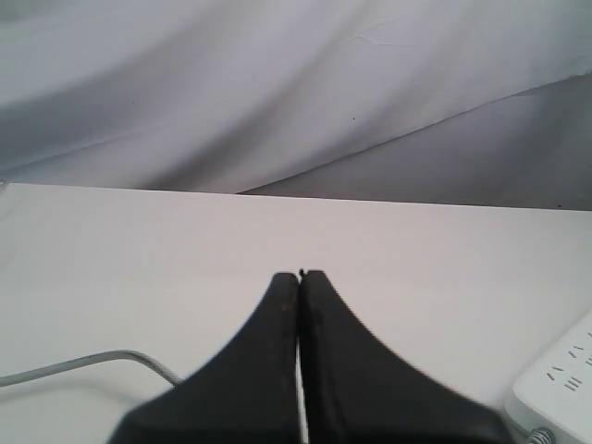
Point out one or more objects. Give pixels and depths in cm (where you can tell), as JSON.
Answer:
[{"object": "cord", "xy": [83, 363]}, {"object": "power strip", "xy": [562, 388], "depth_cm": 34.7}]

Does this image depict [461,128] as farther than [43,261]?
Yes

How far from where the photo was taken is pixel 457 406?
5.8 cm

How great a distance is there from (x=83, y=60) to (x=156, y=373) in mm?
641

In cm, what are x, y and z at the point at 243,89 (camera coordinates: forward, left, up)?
(85.9, 9.5, 21.1)

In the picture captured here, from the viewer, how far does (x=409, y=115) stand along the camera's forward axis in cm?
91.4

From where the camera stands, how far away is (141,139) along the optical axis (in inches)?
34.52

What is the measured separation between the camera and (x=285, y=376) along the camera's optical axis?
0.07 meters

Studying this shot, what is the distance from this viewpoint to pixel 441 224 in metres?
0.65

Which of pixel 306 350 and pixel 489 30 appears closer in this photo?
pixel 306 350

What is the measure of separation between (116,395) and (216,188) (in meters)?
0.61

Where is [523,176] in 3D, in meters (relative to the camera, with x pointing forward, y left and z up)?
(0.986, -0.491, 0.054)

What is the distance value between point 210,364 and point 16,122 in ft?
3.04

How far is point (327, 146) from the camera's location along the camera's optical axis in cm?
92.3

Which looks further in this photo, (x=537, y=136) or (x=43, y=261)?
(x=537, y=136)

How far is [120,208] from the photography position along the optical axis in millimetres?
629

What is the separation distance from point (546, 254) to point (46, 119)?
84.6 cm

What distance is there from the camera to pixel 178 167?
90.8 cm
